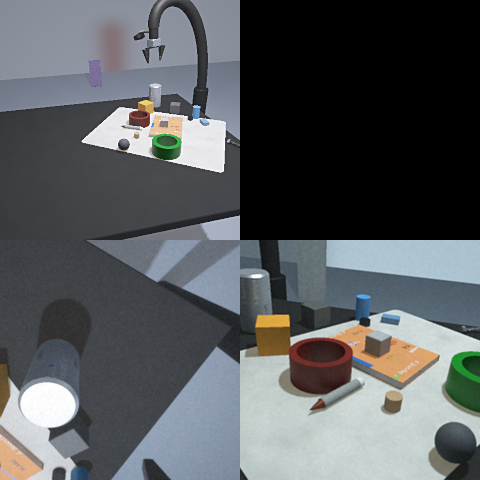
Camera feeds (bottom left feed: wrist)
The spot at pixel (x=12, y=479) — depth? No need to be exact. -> about 44 centimetres
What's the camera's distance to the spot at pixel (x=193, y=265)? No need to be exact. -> about 112 centimetres
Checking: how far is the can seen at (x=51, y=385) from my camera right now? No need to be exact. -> about 25 centimetres
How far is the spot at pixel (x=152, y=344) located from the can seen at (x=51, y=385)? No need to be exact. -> about 18 centimetres
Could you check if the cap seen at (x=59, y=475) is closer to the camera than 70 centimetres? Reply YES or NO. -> YES
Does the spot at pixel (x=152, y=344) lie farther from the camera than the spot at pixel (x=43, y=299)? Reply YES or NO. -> YES
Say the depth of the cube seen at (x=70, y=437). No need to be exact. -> about 38 centimetres
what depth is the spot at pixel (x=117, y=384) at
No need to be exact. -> about 40 centimetres
